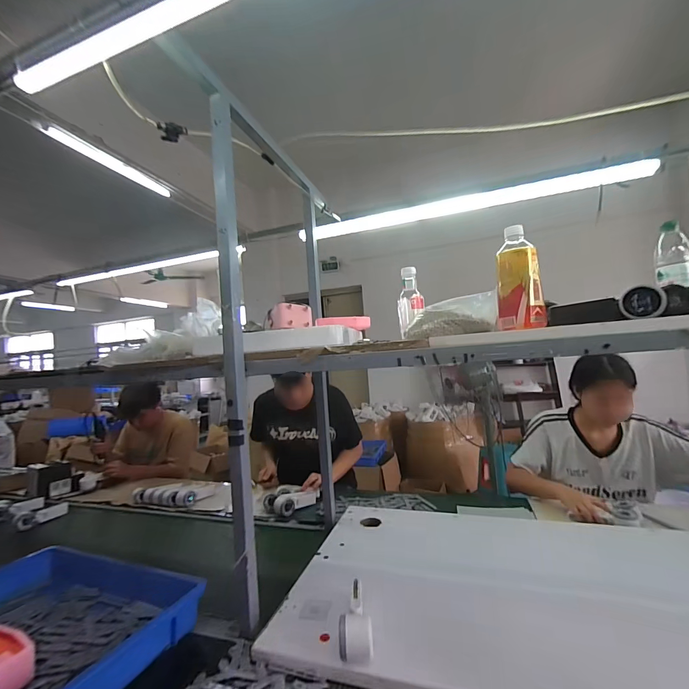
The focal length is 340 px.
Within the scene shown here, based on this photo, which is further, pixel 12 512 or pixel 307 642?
pixel 12 512

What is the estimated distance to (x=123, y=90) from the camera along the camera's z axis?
24.27 inches

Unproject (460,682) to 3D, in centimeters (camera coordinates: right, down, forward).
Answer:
(17.8, 51.7, 52.5)

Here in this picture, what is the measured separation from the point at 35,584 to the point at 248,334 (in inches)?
34.72

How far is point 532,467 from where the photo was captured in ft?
3.92

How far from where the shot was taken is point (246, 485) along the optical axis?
668 millimetres

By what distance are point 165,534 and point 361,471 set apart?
1228 mm

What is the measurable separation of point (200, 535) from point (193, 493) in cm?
15.9

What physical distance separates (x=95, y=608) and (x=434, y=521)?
855 mm

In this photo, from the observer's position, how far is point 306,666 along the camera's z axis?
0.56 meters

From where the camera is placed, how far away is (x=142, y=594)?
0.85 metres

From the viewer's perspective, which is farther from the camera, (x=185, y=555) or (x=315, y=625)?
(x=185, y=555)

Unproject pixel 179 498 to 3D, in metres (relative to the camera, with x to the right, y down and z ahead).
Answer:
(-0.637, 0.594, 1.331)

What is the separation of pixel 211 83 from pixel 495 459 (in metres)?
1.83

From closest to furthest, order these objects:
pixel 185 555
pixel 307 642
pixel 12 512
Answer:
pixel 307 642 < pixel 185 555 < pixel 12 512

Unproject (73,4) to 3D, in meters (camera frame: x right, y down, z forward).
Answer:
(-0.448, -0.563, 0.569)

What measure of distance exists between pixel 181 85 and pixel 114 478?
1.79 meters

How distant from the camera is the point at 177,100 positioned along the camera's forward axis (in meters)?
0.68

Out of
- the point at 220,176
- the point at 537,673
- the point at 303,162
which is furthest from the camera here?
the point at 303,162

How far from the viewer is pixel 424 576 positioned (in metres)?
0.76

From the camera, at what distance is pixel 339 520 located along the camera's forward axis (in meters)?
1.05

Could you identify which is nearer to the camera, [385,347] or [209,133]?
[385,347]

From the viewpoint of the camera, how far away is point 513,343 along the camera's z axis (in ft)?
1.84
